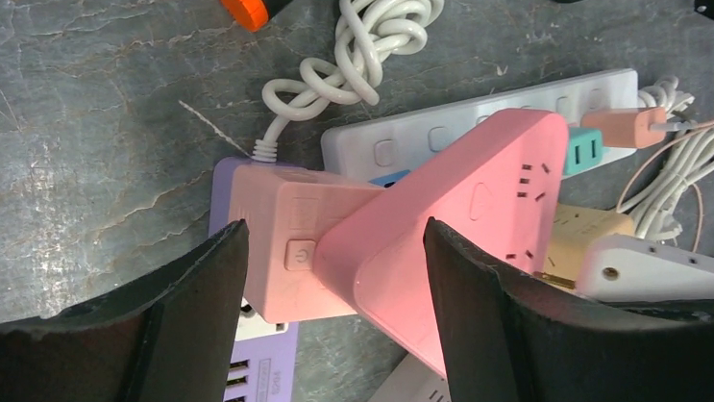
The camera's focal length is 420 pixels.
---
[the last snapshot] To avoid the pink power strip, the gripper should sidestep left.
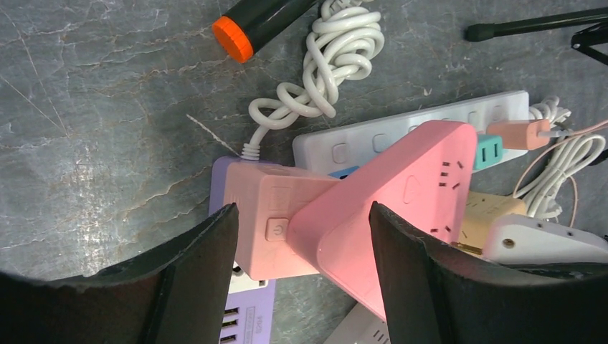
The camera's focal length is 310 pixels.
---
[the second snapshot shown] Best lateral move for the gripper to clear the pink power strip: left.
